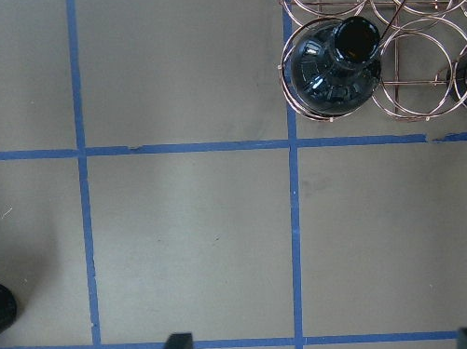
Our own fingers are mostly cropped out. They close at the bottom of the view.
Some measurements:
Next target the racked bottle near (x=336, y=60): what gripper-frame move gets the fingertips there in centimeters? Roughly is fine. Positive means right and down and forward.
(+1, -12, +9)
